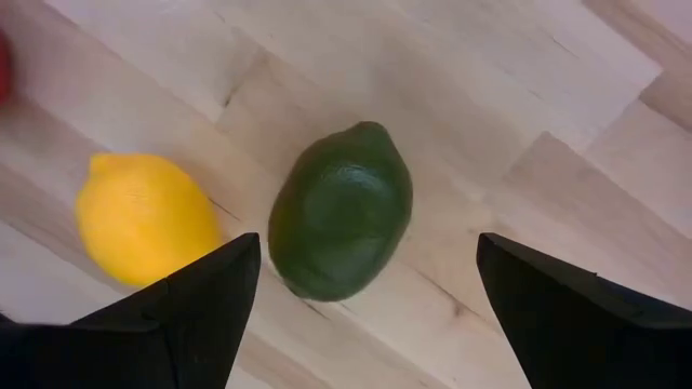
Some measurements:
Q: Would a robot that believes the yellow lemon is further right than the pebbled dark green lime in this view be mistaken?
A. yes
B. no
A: A
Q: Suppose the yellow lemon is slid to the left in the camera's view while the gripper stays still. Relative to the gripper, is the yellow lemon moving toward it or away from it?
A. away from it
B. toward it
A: A
